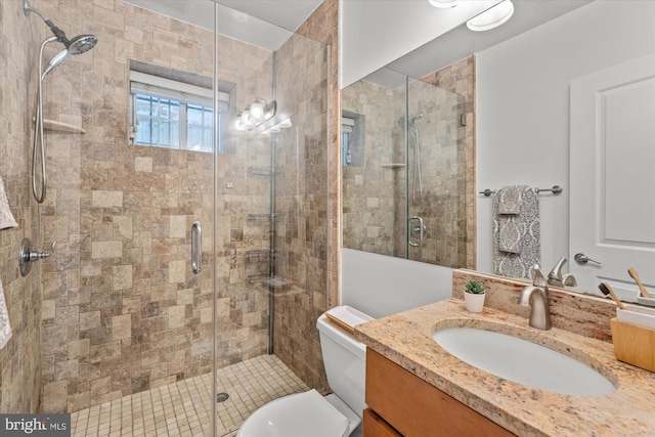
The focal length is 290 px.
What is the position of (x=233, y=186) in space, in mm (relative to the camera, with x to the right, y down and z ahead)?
(-568, -192, 1781)

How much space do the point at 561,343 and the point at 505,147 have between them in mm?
634

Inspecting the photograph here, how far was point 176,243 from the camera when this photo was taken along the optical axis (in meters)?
1.86

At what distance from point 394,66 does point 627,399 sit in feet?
4.79

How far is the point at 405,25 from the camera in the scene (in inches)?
56.2

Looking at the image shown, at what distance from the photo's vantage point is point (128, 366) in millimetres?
1804

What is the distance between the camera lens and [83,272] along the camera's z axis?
1666 millimetres

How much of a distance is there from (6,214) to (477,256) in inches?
59.5

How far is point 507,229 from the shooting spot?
1.04 meters

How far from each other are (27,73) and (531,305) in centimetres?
230

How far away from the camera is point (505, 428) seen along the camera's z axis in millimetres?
497

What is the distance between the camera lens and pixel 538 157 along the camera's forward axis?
3.10 feet

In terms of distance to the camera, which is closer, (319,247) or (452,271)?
(452,271)

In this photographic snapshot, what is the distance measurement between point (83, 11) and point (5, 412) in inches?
75.8

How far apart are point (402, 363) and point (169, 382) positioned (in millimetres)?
1815

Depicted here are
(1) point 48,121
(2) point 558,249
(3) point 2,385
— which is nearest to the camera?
(2) point 558,249

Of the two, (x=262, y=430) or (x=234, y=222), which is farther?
(x=234, y=222)

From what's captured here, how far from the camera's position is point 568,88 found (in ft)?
2.90

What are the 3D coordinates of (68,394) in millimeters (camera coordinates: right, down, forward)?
(-1456, 988, 1648)

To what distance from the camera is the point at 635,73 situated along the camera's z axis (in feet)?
2.50

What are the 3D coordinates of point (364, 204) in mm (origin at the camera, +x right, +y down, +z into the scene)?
(218, -84, 1713)

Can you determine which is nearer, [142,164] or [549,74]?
[549,74]

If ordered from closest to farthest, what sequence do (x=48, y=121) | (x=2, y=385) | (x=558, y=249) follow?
(x=558, y=249) → (x=2, y=385) → (x=48, y=121)
